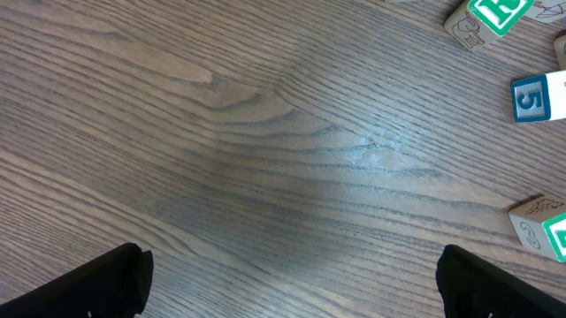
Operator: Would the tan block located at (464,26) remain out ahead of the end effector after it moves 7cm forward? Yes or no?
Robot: Yes
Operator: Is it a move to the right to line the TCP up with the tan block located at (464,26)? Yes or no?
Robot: Yes
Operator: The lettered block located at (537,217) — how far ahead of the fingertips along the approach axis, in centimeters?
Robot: Around 8.5cm forward.
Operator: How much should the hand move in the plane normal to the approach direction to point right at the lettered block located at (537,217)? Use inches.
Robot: It's 6.7in right and 1.9in down.
